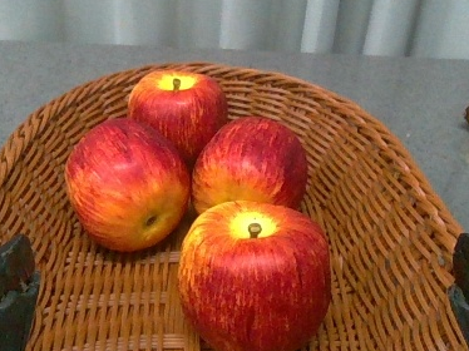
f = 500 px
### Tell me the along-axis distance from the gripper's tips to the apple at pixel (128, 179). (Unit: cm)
Approximately 13.7 centimeters

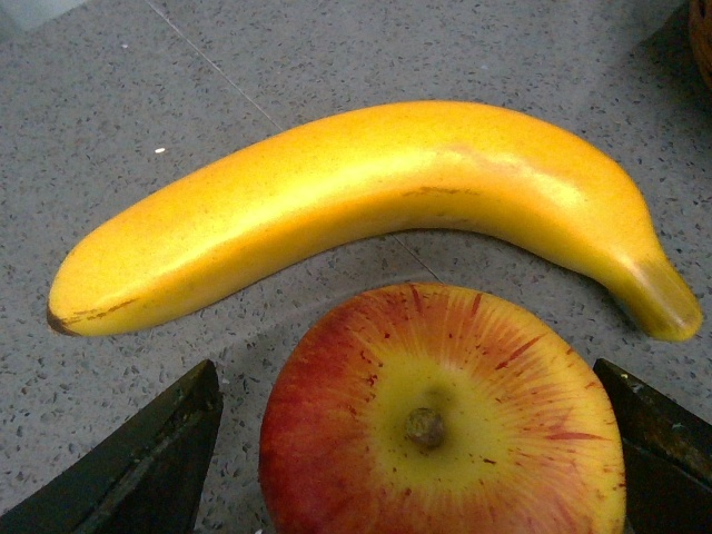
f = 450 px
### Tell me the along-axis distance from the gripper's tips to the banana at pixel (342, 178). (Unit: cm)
Approximately 4.3 centimeters

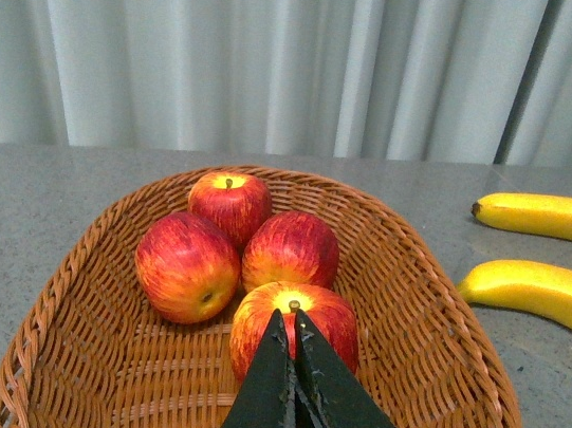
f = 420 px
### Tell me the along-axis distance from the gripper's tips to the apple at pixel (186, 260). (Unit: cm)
Approximately 13.8 centimeters

